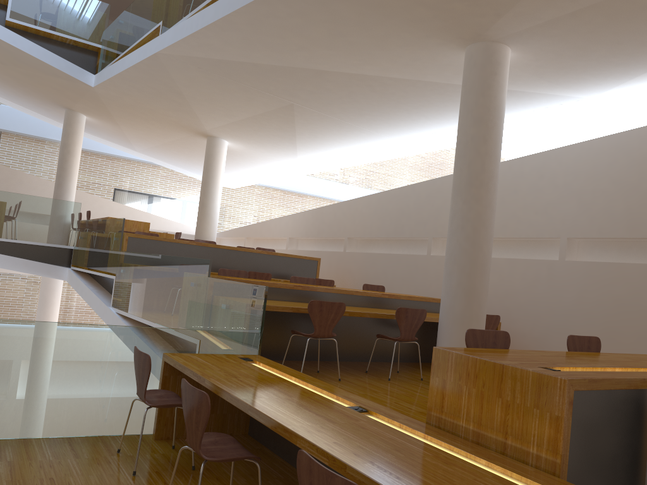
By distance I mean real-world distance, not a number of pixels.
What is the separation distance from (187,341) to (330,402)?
1.57m

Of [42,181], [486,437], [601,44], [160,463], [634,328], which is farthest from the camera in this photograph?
[42,181]

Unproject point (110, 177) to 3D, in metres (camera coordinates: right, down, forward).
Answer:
(-5.49, -1.67, 14.48)

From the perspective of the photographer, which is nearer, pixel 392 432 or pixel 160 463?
pixel 392 432

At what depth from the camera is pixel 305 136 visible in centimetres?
983

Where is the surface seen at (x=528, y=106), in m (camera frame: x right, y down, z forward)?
(2.52, -1.67, 6.87)

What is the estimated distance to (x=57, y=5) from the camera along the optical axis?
31.3 feet

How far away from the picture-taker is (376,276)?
30.3ft

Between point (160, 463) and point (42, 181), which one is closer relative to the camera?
point (160, 463)

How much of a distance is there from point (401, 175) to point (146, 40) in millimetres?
4383

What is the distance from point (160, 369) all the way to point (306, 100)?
5020mm

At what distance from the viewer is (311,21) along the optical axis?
5430 mm

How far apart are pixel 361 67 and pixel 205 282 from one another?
10.3 ft

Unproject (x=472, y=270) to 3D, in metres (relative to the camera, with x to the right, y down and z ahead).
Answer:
(1.37, 0.26, 5.12)

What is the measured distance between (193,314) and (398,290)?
4.05 meters

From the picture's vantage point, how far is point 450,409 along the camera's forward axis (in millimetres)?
2696

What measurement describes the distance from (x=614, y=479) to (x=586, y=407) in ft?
1.32

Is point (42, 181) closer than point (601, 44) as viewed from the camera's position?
No

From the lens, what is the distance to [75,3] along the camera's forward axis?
9.68 metres

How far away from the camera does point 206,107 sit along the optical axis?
933 cm

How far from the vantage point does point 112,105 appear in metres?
10.8

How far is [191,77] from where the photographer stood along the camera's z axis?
7959 mm

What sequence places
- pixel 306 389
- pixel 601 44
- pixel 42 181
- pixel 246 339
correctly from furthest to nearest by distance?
pixel 42 181
pixel 601 44
pixel 246 339
pixel 306 389
